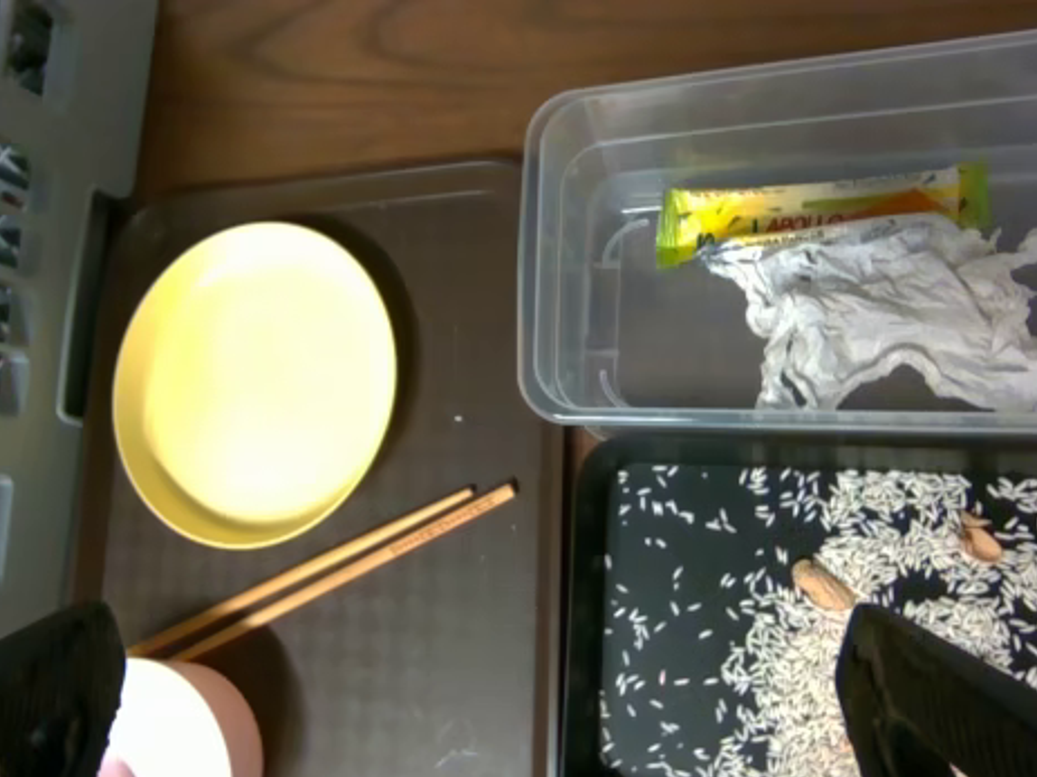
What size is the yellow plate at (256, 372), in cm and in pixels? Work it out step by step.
Actual span ≈ 18.4 cm
Edge pixels: (255, 225), (255, 547)
Span in the image = 547 - 225 = 322 px
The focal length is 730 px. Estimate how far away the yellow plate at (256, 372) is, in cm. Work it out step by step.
Depth = focal length · actual span / span in the image = 730 · 18.4 / 322 = 41.7 cm
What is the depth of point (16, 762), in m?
0.076
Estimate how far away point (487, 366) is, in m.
0.385
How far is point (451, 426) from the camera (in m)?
0.387
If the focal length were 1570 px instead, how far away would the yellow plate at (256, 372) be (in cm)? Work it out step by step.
Depth = focal length · actual span / span in the image = 1570 · 18.4 / 322 = 89.7 cm
